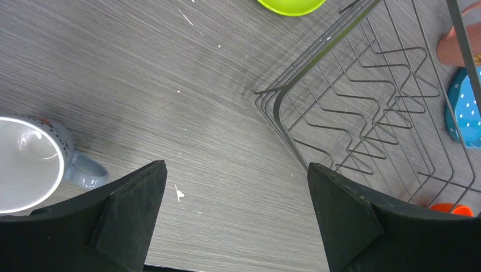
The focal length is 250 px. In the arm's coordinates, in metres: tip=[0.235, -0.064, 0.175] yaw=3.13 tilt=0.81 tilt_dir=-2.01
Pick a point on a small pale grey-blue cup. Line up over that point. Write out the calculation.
Small pale grey-blue cup: at (31, 164)
Where the gripper would land: (183, 132)
Error right in the image ≈ -0.151 m
Error up in the image ≈ -0.025 m
Image right, in the arm's axes = (cos(yaw), sin(yaw)) = (cos(3.13), sin(3.13)) = (-1.000, 0.012)
Image up, in the arm's axes = (-sin(yaw), cos(yaw)) = (-0.012, -1.000)
Move = error right · image right + error up · image up = -0.151 · (-1.000, 0.012) + (-0.025) · (-0.012, -1.000) = (0.151, 0.023) m
Goal = tip + move = (0.235, -0.064) + (0.151, 0.023) = (0.386, -0.041) m
Distance to move = √(0.151² + 0.023²) = 0.153 m
Lined up before moving (within 0.02 m)? 0.153 ≥ 0.02, so no
